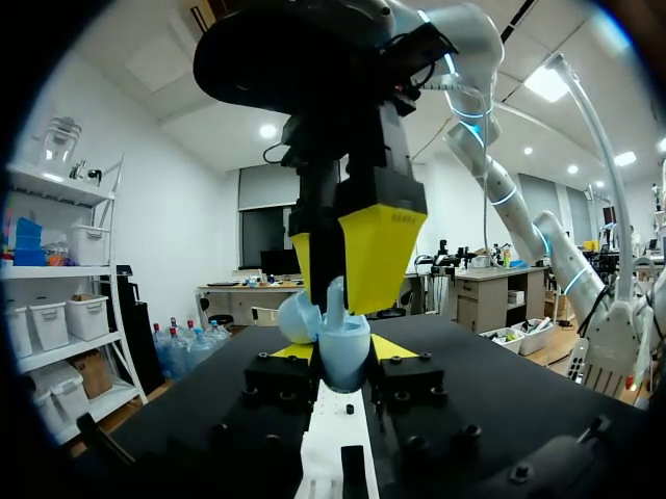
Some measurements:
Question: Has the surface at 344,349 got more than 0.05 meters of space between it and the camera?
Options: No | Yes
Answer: Yes

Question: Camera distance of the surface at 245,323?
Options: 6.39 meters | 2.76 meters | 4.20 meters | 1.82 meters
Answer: 2.76 meters

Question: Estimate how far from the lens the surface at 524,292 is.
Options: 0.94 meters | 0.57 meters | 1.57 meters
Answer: 1.57 meters

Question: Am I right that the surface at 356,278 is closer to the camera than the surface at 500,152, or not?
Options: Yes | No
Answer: Yes

